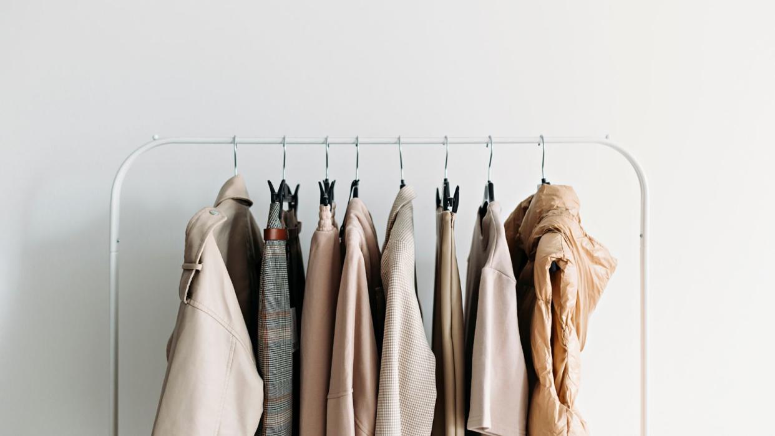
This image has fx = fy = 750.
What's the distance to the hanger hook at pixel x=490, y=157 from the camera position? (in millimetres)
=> 1260 millimetres
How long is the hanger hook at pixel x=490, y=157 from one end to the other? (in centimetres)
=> 8 centimetres
